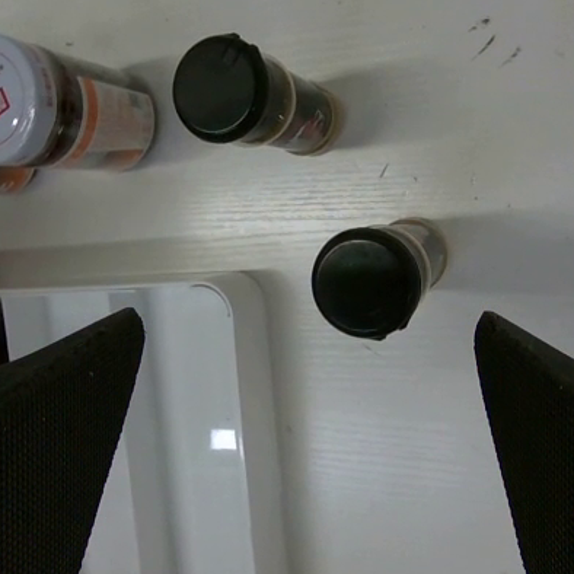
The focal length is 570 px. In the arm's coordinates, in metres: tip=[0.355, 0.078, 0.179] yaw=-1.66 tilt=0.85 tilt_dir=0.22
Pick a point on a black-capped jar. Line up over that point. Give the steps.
Black-capped jar: at (376, 273)
Where the gripper would land: (369, 293)
Offset right in the image ≈ 0.002 m
Offset up in the image ≈ 0.007 m
Image right, in the arm's axes = (cos(yaw), sin(yaw)) = (cos(-1.66), sin(-1.66)) = (-0.089, -0.996)
Image up, in the arm's axes = (-sin(yaw), cos(yaw)) = (0.996, -0.089)
Move = offset right × image right + offset up × image up = 0.002 × (-0.089, -0.996) + 0.007 × (0.996, -0.089) = (0.007, -0.003) m
New position = tip + move = (0.355, 0.078) + (0.007, -0.003) = (0.362, 0.075) m
Length of the move = √(0.007² + (-0.003)²) = 0.008 m
Lined up before moving (within 0.02 m)? 0.008 < 0.02, so yes
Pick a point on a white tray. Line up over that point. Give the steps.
White tray: at (188, 531)
Where the gripper would land: (369, 293)
Offset right in the image ≈ -0.146 m
Offset up in the image ≈ -0.174 m
Image right, in the arm's axes = (cos(yaw), sin(yaw)) = (cos(-1.66), sin(-1.66)) = (-0.089, -0.996)
Image up, in the arm's axes = (-sin(yaw), cos(yaw)) = (0.996, -0.089)
Move = offset right × image right + offset up × image up = -0.146 × (-0.089, -0.996) + (-0.174) × (0.996, -0.089) = (-0.160, 0.161) m
New position = tip + move = (0.355, 0.078) + (-0.160, 0.161) = (0.195, 0.239) m
Length of the move = √((-0.160)² + 0.161²) = 0.227 m
Lined up before moving (within 0.02 m)? 0.227 ≥ 0.02, so no
